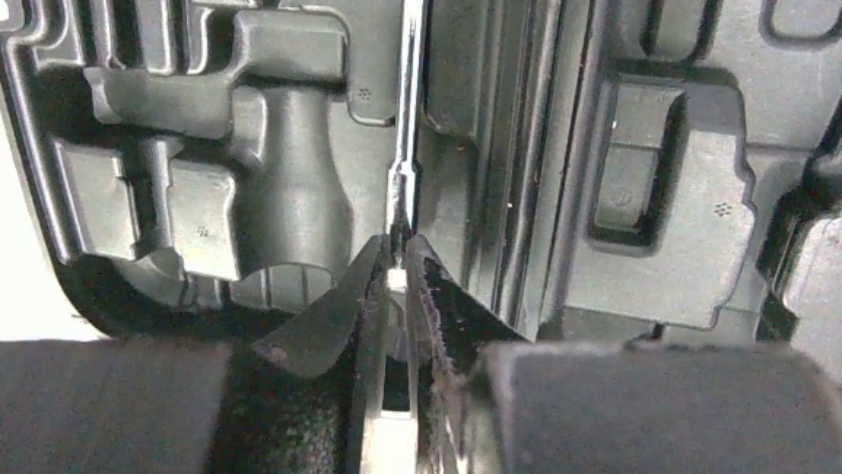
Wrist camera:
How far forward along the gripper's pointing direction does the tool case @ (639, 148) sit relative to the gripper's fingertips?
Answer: 0.9 cm
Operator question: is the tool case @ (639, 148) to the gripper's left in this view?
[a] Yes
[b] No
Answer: b
